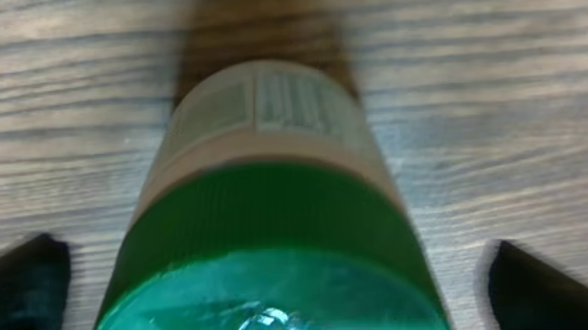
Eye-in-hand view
The bottle at (270, 260) is how far from the camera?
1. 7 centimeters
2. 1 centimeter
3. 2 centimeters
4. 3 centimeters

1

